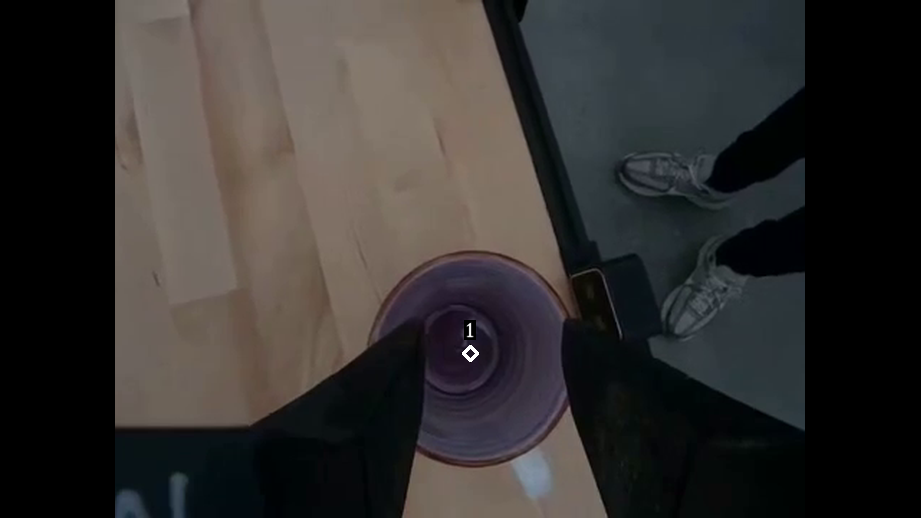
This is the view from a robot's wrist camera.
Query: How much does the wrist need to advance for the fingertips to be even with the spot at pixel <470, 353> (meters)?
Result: Around 0.152 metres
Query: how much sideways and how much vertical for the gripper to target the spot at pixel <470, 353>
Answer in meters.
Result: 0.004 metres left / 0.093 metres down
